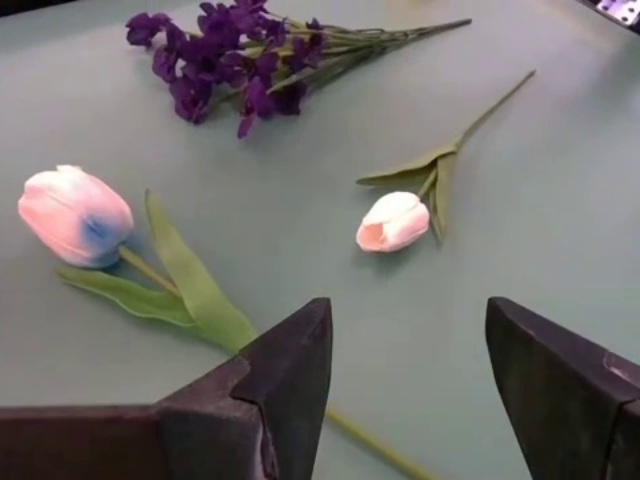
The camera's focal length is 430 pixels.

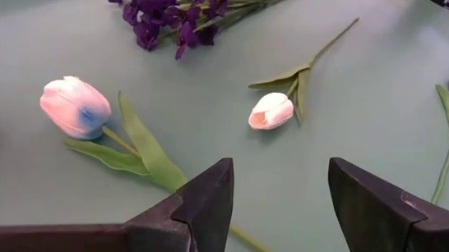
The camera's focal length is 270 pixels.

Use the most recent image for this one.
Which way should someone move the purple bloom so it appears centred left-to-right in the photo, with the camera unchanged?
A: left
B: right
B
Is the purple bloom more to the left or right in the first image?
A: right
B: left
B
